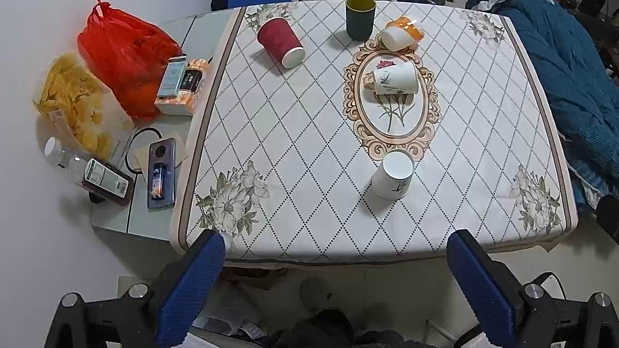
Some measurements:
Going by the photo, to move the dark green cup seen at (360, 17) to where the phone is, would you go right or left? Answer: left
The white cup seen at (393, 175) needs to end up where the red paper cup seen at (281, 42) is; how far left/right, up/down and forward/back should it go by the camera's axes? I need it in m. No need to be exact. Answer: 0.22m left, 0.29m up, 0.17m forward
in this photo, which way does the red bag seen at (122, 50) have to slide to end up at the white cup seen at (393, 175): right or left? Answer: right
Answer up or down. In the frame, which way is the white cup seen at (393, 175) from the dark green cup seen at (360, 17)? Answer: down
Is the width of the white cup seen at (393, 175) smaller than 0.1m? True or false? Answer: true
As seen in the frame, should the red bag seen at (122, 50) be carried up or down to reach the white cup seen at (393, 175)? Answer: down
